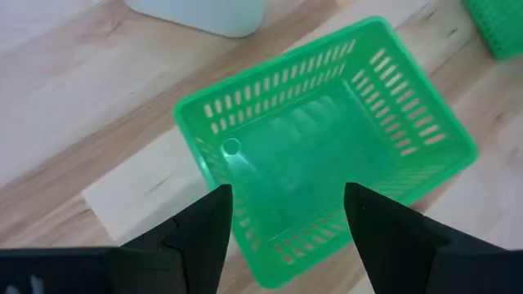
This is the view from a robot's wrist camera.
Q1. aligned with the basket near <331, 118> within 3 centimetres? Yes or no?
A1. no

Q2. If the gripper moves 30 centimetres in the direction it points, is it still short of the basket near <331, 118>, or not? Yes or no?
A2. no

